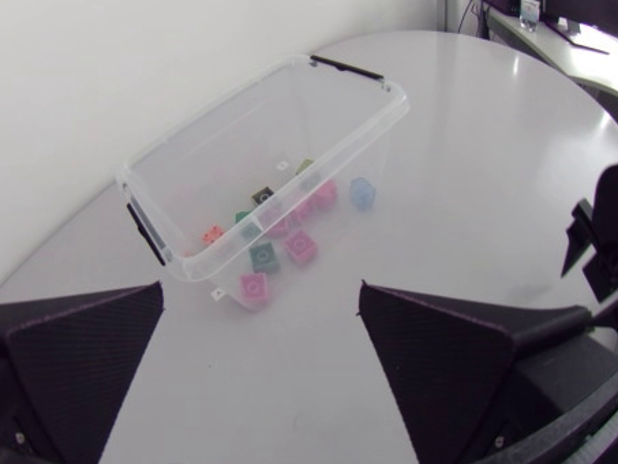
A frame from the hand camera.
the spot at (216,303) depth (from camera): 38 cm
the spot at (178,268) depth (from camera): 21 cm
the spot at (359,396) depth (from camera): 30 cm
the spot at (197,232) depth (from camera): 40 cm
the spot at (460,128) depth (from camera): 50 cm
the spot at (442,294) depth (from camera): 35 cm
